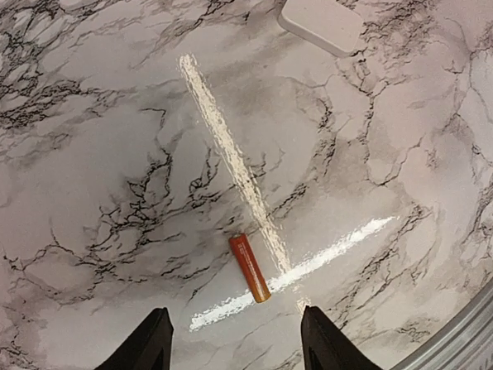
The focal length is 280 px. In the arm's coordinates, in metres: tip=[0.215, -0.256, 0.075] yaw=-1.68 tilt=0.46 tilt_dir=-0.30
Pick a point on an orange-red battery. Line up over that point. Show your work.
Orange-red battery: at (250, 268)
Spot straight below the gripper: (225, 270)
Error right in the image ~ 0.013 m
Error up in the image ~ 0.003 m
Image right, in the arm's axes = (cos(yaw), sin(yaw)) = (cos(-1.68), sin(-1.68)) = (-0.109, -0.994)
Image up, in the arm's axes = (-sin(yaw), cos(yaw)) = (0.994, -0.109)
Move = error right * image right + error up * image up = 0.013 * (-0.109, -0.994) + 0.003 * (0.994, -0.109) = (0.002, -0.013) m
New position = tip + move = (0.215, -0.256) + (0.002, -0.013) = (0.217, -0.269) m
Distance to move = sqrt(0.002**2 + (-0.013)**2) = 0.013 m
Lined up before the move (within 0.02 m)? 0.013 < 0.02, so yes
